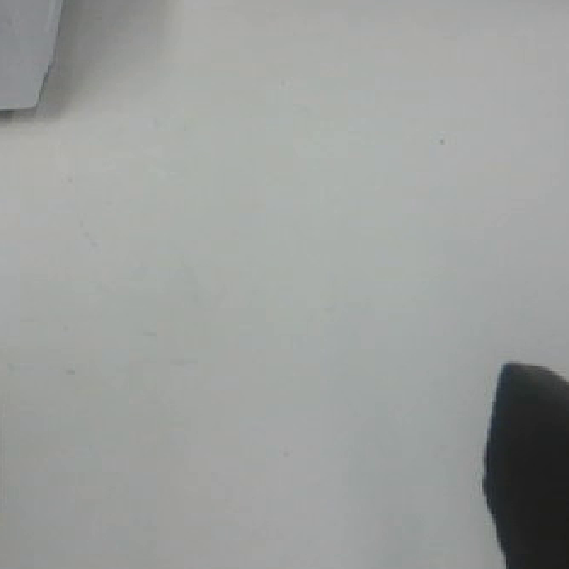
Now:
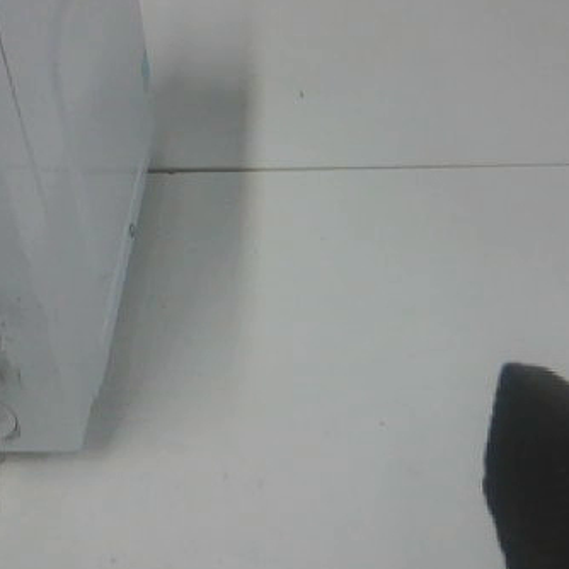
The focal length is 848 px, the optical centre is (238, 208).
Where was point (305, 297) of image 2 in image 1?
[222, 4]
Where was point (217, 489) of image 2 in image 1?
[151, 134]
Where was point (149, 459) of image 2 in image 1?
[94, 119]
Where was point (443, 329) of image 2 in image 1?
[337, 19]
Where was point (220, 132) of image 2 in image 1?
out of view
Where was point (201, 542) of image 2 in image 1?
[140, 166]
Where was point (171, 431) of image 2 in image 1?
[111, 100]
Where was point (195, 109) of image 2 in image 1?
out of view
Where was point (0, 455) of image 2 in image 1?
out of view
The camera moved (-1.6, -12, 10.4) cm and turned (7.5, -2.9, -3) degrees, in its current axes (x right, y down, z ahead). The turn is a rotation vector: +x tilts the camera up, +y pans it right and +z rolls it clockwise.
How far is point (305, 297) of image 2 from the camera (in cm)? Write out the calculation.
In image 1: (222, 4)
Lens distortion: small
Without the rotation = (222, 4) rotated by (-7.5, 2.9, 3) degrees = (272, 119)
Parallax in y = 119 - 297 = -178 px
Pixels from centre = 119 - 208 = -89 px
Depth = (focal length * move down - pixels from centre * move ahead) / parallax = (848 * (-12) - (-89) * 10.4) / (-178) = (-10176 - (-925.6)) / (-178) = -9250.4 / (-178) = 52.0 cm
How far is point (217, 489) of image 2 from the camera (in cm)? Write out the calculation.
In image 1: (151, 134)
Lens distortion: small
Without the rotation = (151, 134) rotated by (-7.5, 2.9, 3) degrees = (195, 242)
Parallax in y = 242 - 489 = -247 px
Pixels from centre = 242 - 208 = 34 px
Depth = (focal length * move down - pixels from centre * move ahead) / parallax = (848 * (-12) - 34 * 10.4) / (-247) = (-10176 - 353.6) / (-247) = -10529.6 / (-247) = 42.6 cm
